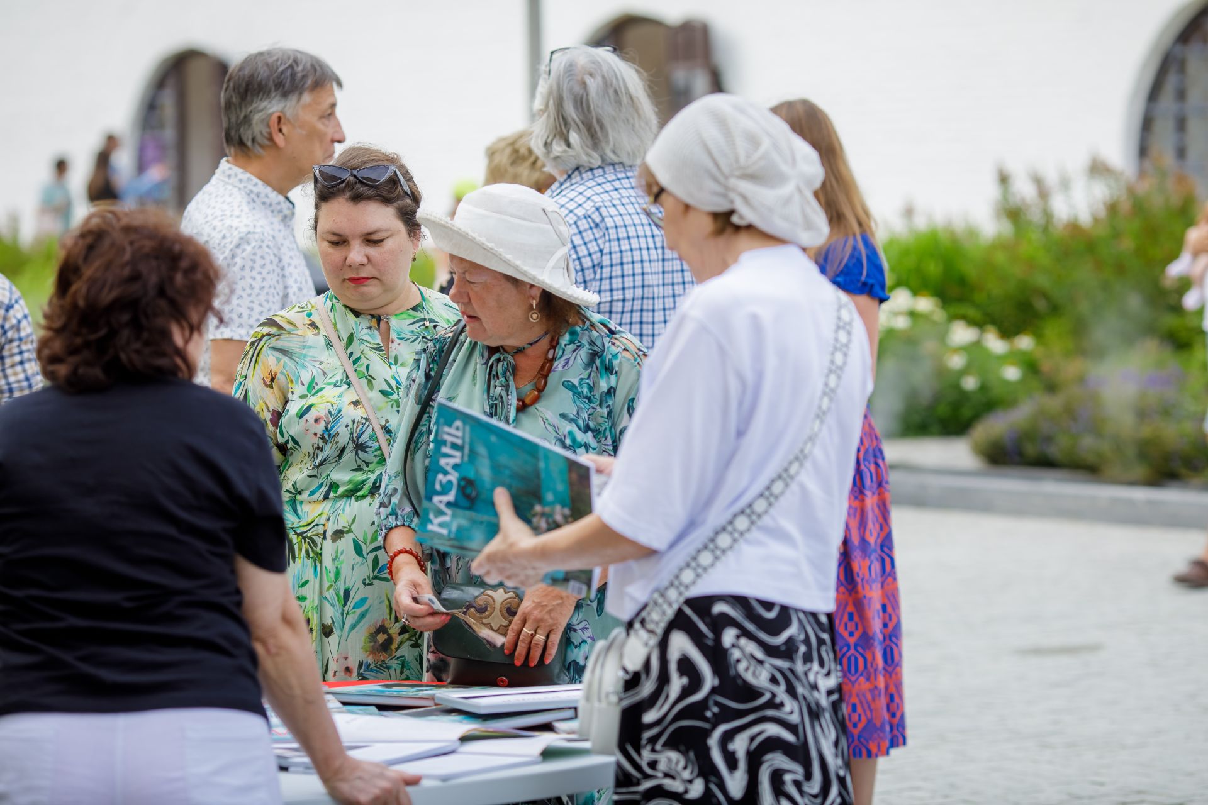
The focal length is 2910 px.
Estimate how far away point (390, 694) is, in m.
5.11
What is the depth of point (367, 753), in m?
4.45
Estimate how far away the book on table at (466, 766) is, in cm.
433.5
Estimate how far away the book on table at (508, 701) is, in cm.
493.4
